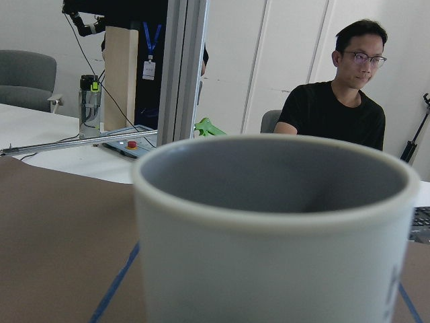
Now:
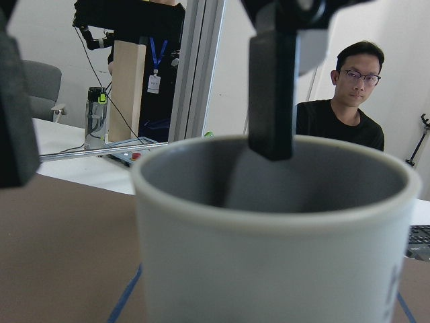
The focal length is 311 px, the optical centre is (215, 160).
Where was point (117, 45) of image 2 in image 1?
[108, 31]
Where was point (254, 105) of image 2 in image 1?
moved
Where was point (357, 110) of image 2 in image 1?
[358, 91]
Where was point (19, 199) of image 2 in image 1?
[10, 191]
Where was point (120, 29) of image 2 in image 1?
[111, 14]
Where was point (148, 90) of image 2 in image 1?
[143, 77]
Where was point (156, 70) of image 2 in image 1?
[150, 56]
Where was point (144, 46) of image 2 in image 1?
[136, 31]
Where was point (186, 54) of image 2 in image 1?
[173, 36]
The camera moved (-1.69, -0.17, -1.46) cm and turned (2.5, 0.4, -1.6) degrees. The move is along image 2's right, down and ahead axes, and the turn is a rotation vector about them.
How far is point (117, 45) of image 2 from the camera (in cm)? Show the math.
Match in image 1: (108, 31)
Lens distortion: small
Without the rotation = (108, 31) rotated by (-2.5, -0.4, 1.6) degrees = (111, 43)
Parallax in x = 111 - 117 = -6 px, too small to triangulate
Depth by eye: about 115.4 cm
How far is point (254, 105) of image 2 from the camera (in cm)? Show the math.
Match in image 1: it moved, so can't triangulate
Depth by eye: about 14.9 cm
